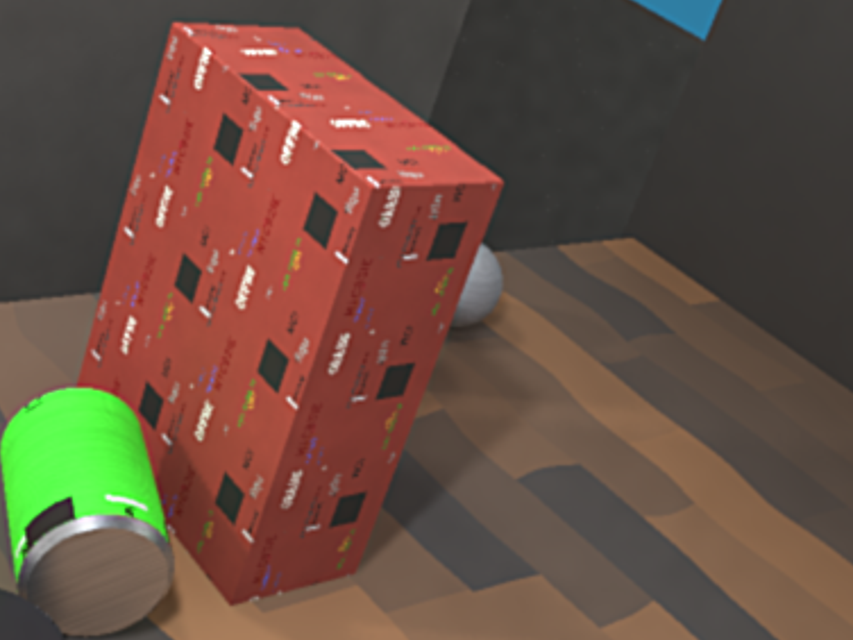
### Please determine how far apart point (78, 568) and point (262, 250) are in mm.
173

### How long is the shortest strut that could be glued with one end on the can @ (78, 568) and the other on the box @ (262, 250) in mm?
14

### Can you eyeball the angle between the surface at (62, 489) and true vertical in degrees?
56

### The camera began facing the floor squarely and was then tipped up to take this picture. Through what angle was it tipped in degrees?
63

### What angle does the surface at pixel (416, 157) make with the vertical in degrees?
90

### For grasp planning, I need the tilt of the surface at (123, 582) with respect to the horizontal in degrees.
90

